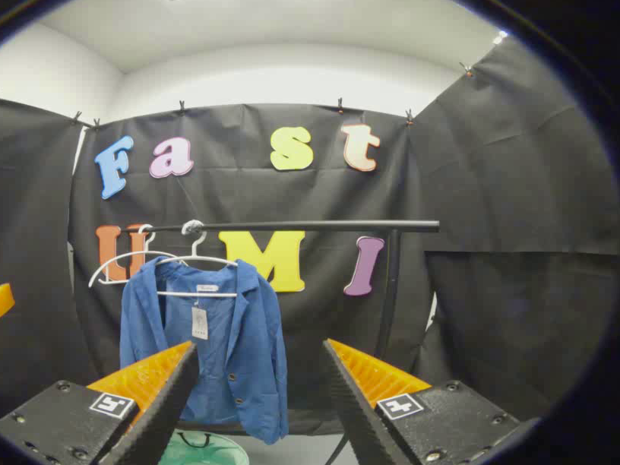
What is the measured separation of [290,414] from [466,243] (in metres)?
1.252

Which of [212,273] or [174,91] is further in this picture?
[174,91]

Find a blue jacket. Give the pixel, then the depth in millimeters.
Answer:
(221,335), 511 millimeters

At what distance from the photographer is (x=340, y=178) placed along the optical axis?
3.540 ft

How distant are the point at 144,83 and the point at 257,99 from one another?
3.964 ft

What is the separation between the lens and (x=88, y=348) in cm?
73.2

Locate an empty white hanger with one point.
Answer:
(107, 263)

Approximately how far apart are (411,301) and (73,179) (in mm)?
1870

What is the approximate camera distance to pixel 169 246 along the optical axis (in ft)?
3.038

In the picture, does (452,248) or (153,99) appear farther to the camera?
(153,99)

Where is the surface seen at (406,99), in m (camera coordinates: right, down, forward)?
(0.683, -0.989, 1.295)

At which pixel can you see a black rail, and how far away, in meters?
(305,227), 0.389 meters

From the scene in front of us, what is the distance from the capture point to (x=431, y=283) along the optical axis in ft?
3.134

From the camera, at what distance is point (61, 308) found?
0.625 m

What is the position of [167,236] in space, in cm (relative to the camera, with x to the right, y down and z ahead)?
(-61.5, 1.2, 93.1)

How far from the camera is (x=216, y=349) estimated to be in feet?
1.659

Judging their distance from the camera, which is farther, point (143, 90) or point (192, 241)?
point (143, 90)

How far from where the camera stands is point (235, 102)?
3.636 ft

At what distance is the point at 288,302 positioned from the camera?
3.141ft

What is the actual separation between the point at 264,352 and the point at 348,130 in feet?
3.762
